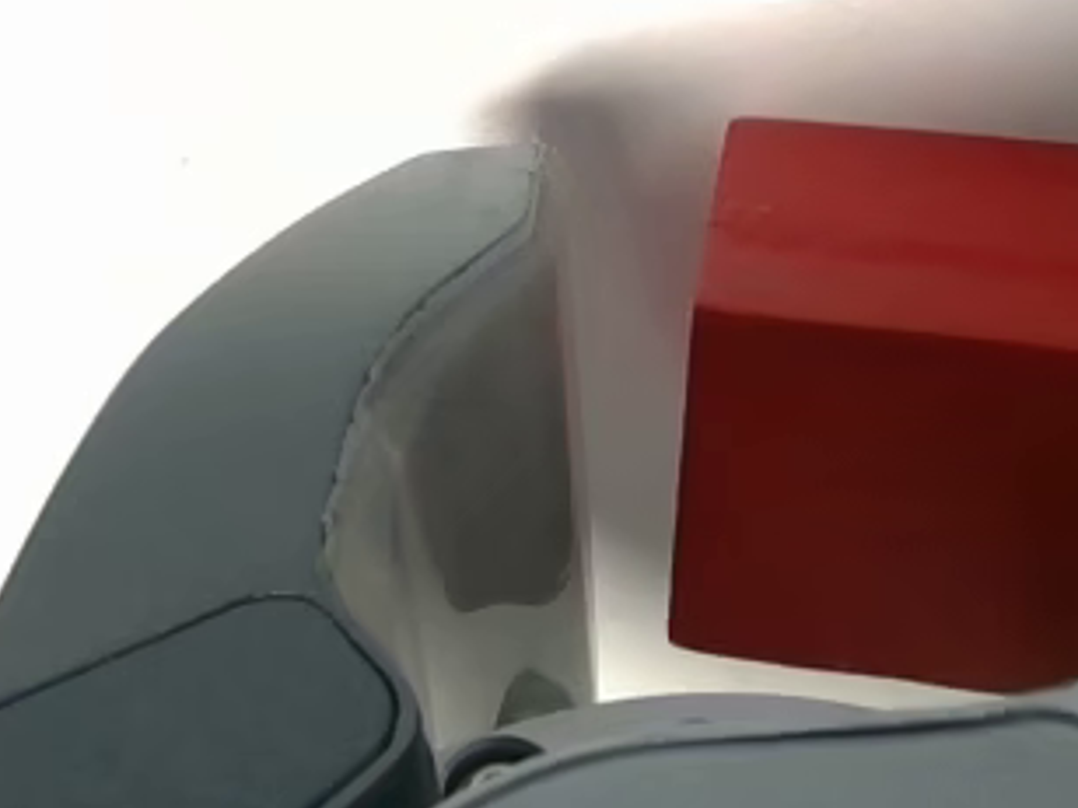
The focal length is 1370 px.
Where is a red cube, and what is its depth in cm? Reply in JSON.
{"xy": [932, 337], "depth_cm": 11.0}
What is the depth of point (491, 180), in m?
0.11
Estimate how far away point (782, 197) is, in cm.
12.9
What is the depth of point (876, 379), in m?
0.11
